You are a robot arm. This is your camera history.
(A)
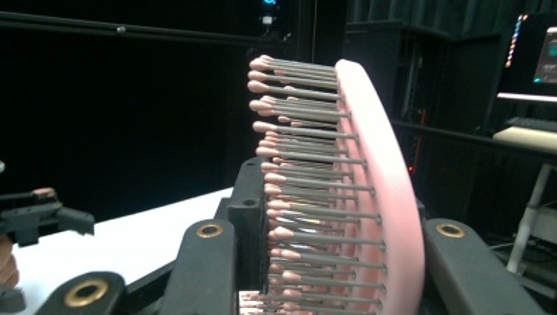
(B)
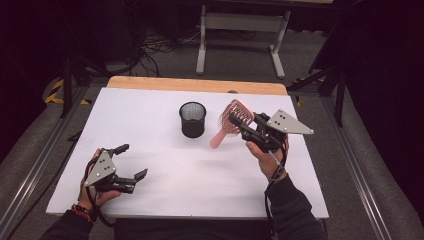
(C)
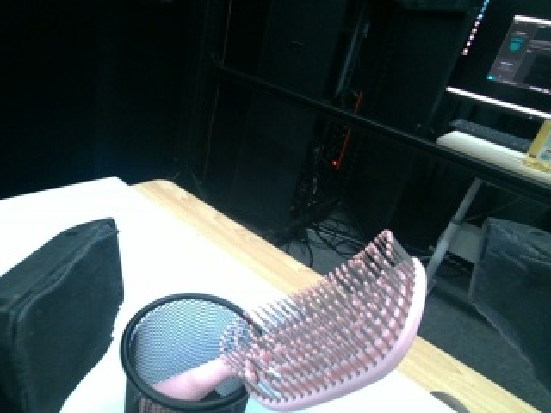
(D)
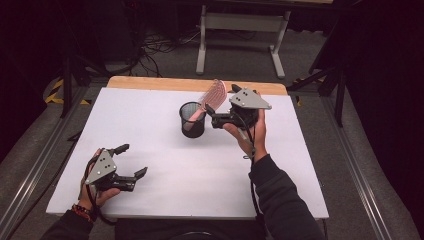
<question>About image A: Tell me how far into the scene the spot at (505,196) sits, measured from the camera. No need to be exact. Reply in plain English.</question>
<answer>The spot at (505,196) sits about 157 cm away.</answer>
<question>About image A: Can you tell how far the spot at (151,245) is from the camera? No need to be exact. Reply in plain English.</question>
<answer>About 48 cm from the camera.</answer>
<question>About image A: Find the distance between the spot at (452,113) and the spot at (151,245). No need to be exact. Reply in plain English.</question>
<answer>~167 cm</answer>
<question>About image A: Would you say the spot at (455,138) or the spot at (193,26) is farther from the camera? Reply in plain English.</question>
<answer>Probably the spot at (193,26).</answer>
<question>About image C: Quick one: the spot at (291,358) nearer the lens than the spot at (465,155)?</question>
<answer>yes</answer>
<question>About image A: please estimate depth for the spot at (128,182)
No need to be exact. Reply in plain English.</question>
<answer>About 122 cm from the camera.</answer>
